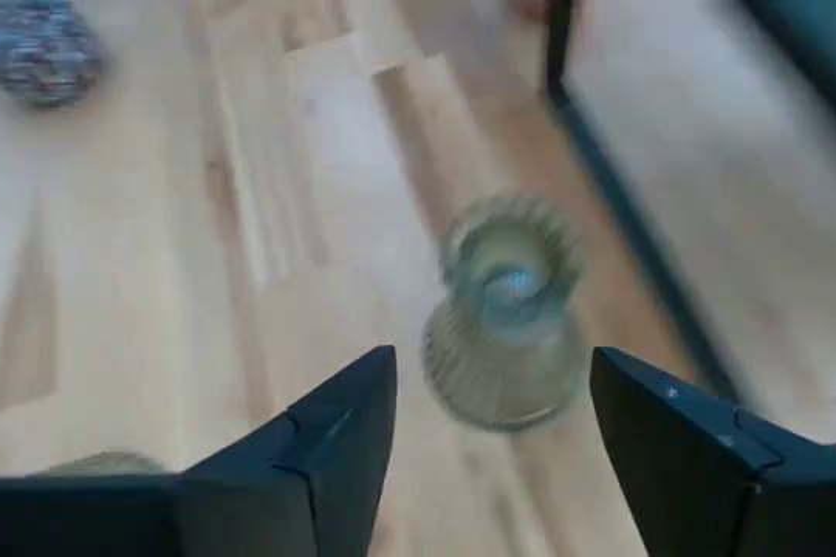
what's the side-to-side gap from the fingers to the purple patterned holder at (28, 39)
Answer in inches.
About 9.5 in left, I think.
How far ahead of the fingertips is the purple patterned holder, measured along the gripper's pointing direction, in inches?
The purple patterned holder is 7.9 in ahead.
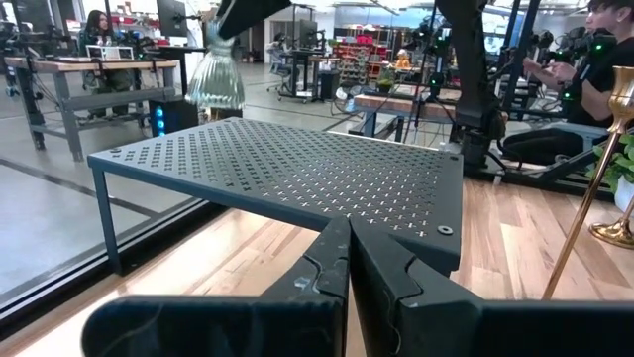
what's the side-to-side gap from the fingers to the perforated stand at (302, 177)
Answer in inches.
About 1.0 in left, I think.
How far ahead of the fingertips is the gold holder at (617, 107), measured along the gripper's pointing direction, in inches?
The gold holder at (617, 107) is 5.4 in ahead.
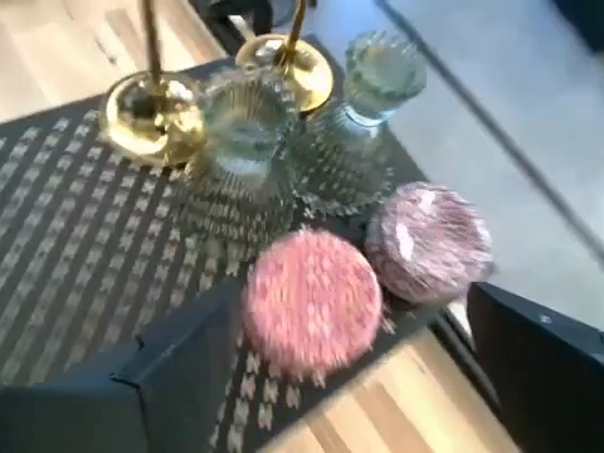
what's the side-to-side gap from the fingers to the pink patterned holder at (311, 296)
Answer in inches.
About 0.6 in left, I think.
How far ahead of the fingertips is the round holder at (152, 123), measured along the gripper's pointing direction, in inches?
The round holder at (152, 123) is 5.4 in ahead.
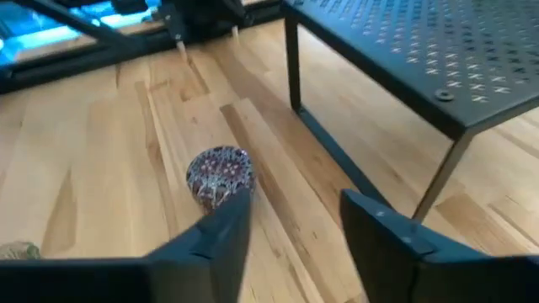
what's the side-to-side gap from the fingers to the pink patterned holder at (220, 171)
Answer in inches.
About 2.3 in left, I think.
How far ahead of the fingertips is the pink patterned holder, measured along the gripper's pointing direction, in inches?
The pink patterned holder is 5.0 in ahead.
